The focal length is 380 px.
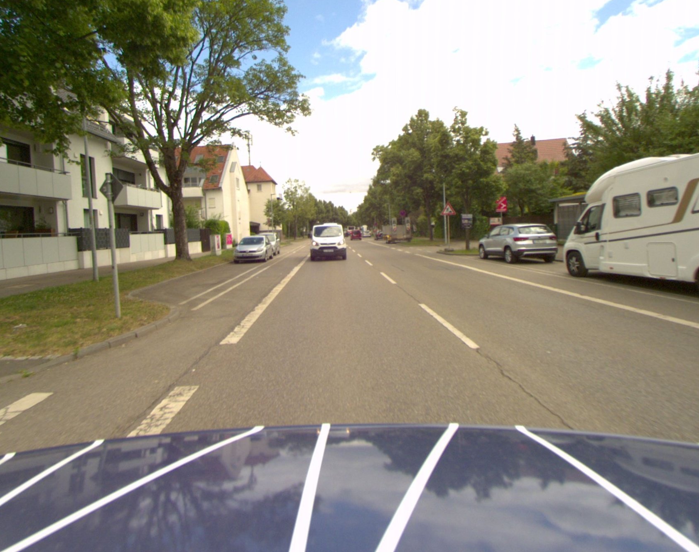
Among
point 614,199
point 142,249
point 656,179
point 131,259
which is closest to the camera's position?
point 656,179

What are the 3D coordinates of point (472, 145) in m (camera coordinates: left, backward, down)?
(-6.74, -20.93, -7.30)

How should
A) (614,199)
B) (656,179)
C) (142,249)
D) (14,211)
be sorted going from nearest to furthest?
(656,179)
(614,199)
(14,211)
(142,249)

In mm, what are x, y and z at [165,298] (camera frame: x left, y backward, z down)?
(5015, -10019, 594)

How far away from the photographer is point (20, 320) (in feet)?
23.4

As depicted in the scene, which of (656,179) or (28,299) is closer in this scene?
(656,179)

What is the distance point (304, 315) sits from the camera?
7709 mm

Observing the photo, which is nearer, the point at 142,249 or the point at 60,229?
the point at 60,229

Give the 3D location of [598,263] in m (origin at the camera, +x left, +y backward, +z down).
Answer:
(-6.42, -10.28, -0.37)

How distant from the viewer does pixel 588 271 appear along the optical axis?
10727 mm

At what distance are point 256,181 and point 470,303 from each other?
62167 mm

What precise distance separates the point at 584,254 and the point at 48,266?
63.7 feet

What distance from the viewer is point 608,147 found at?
17.2 meters

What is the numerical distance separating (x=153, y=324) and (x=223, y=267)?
478 inches

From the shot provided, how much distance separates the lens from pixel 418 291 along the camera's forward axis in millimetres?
10221

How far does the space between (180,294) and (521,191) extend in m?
30.2

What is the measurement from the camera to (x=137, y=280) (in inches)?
494

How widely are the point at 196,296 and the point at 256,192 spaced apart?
193 ft

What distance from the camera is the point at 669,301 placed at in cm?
821

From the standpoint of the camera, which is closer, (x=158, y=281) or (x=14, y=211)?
(x=158, y=281)

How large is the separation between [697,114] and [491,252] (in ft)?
27.3

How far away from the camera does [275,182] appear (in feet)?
222

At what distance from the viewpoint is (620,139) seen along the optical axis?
1617 centimetres
